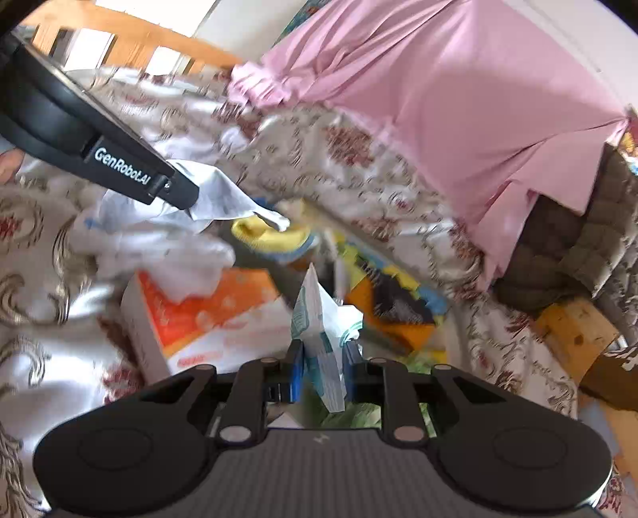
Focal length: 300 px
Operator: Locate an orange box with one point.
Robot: (207, 319)
